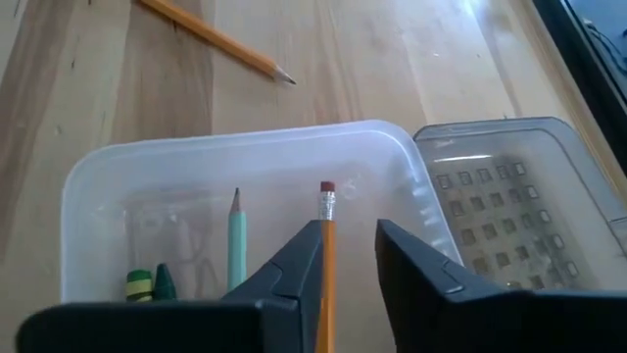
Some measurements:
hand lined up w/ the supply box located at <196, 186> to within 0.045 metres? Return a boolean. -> false
